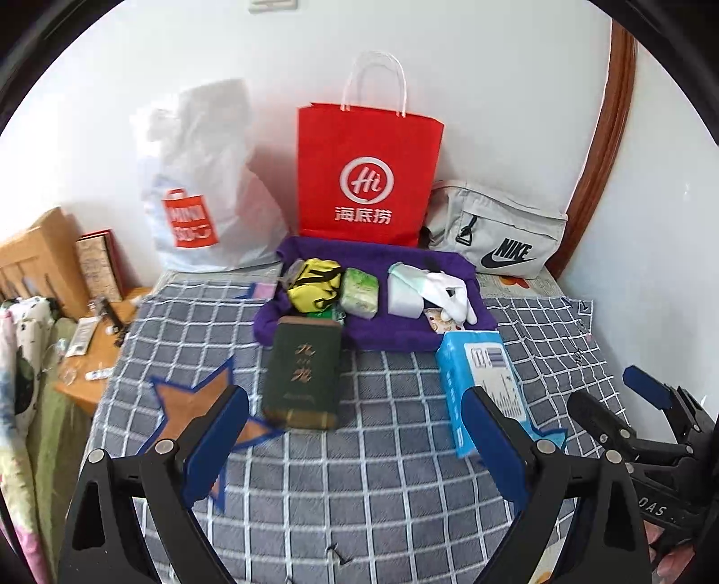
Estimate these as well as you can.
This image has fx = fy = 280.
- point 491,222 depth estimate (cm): 46.8
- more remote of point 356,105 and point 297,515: point 356,105
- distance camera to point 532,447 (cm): 6.6
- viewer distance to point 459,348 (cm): 32.9
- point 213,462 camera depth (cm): 7.4
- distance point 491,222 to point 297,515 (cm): 55.8
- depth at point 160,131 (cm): 23.5
